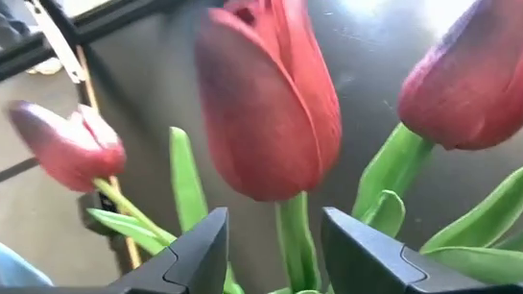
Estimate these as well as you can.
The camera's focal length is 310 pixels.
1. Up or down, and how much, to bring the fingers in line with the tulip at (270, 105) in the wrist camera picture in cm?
4.0 cm up
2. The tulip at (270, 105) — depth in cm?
9.9 cm
